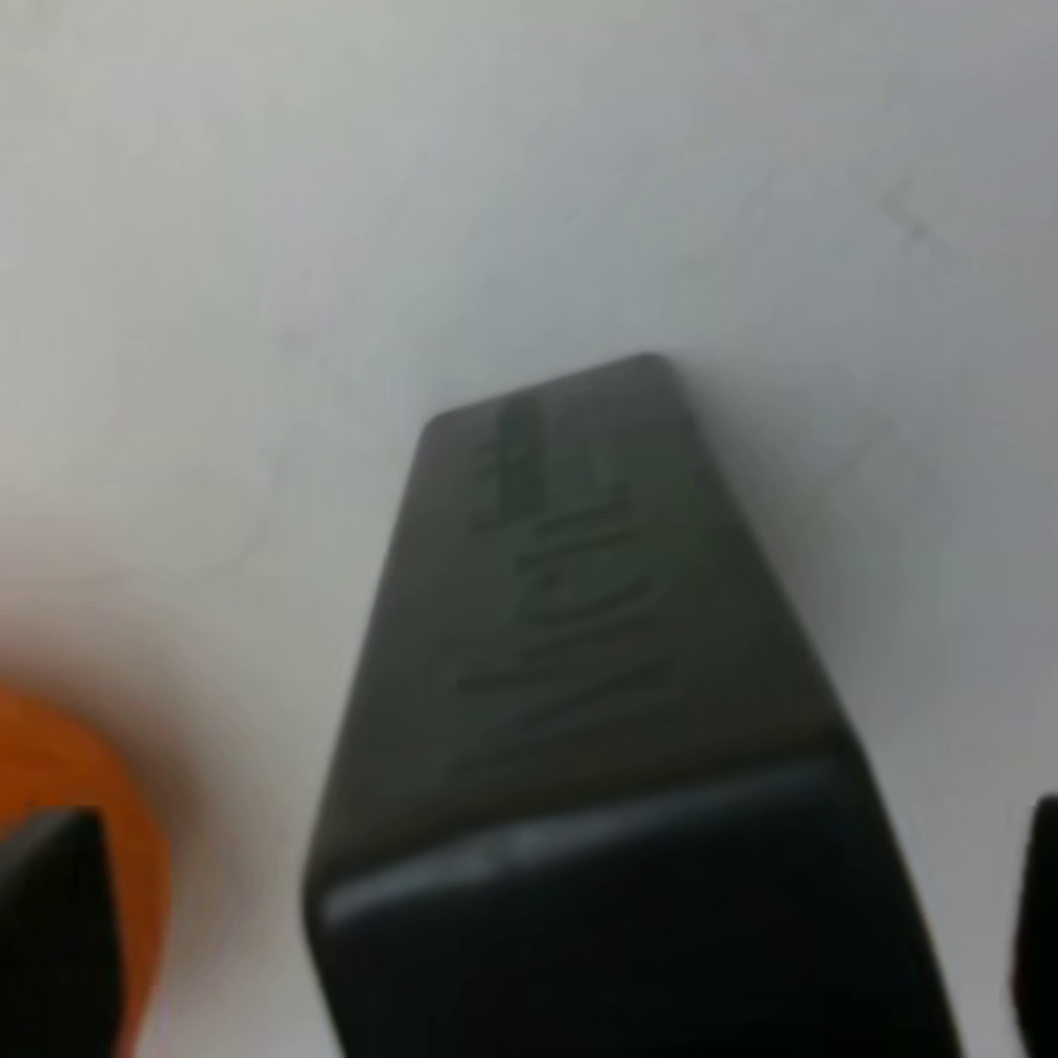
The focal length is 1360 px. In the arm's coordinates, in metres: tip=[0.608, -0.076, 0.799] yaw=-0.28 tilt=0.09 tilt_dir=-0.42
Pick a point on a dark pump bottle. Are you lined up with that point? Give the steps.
Dark pump bottle: pixel (587, 655)
Going straight down, the gripper lands at: (520, 578)
Gap right in the image ≈ -0.003 m
Gap up in the image ≈ 0.030 m (measured parallel to the ground, though from here the point appears below the landing spot)
Image right, in the arm's axes = (cos(yaw), sin(yaw)) = (cos(-0.28), sin(-0.28)) = (0.961, -0.276)
Image up, in the arm's axes = (-sin(yaw), cos(yaw)) = (0.276, 0.961)
Move = gap right * image right + gap up * image up = -0.003 * (0.961, -0.276) + 0.030 * (0.276, 0.961) = (0.005, 0.030) m
Goal = tip + move = (0.608, -0.076) + (0.005, 0.030) = (0.613, -0.046) m
Distance to move = sqrt(0.005^2 + 0.030^2) = 0.030 m
Lined up (within 0.02 m)? 0.030 >= 0.02, so no
